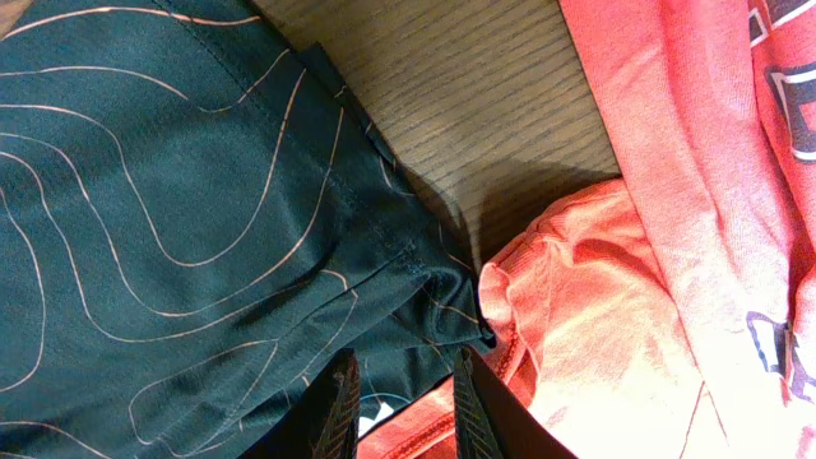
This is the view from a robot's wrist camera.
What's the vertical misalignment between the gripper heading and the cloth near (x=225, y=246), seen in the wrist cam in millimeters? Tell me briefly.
You need 2 millimeters up.
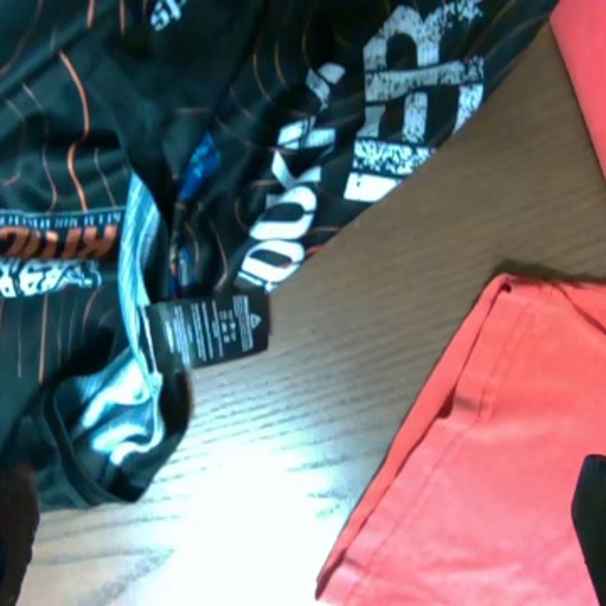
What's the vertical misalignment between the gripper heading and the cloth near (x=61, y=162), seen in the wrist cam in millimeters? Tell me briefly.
You need 26 millimeters up.
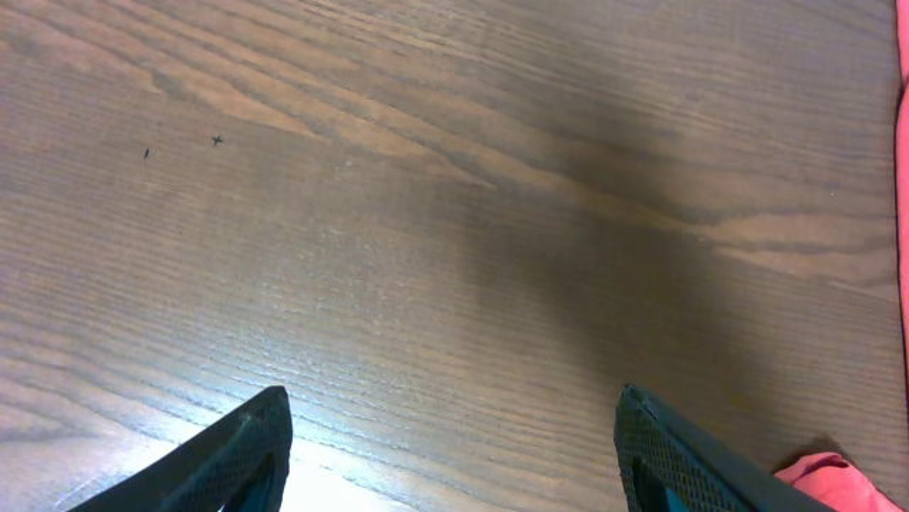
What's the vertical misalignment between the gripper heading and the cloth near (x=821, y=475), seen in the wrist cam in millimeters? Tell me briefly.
You need 142 millimeters down.
